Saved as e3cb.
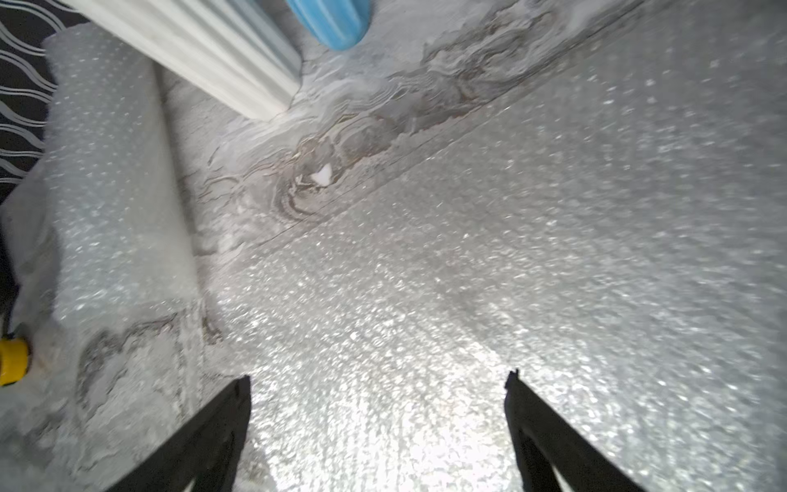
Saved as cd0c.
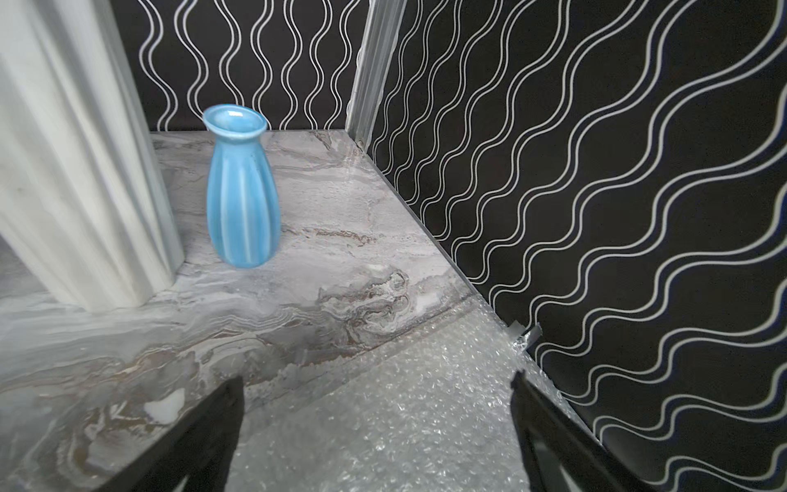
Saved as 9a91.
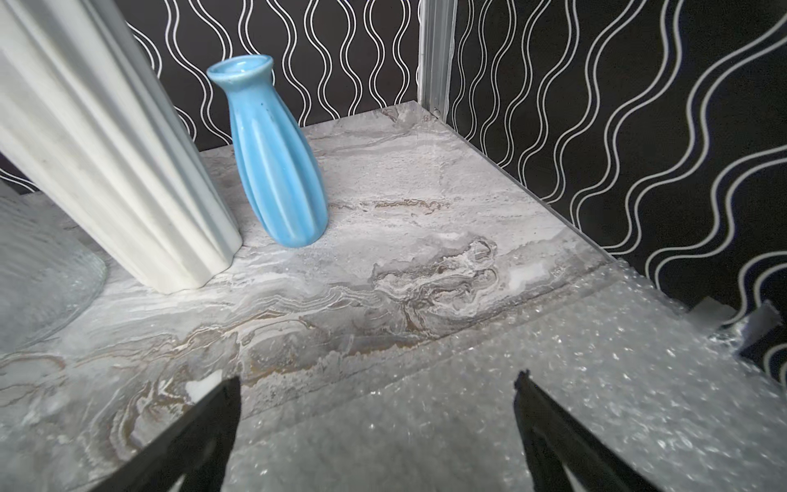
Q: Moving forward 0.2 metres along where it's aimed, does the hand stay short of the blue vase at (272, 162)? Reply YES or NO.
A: NO.
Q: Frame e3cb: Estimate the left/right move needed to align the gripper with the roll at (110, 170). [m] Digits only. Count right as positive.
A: -0.257
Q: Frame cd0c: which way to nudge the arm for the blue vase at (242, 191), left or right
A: left
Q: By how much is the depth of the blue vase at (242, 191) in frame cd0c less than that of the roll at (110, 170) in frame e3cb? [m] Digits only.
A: 0.058
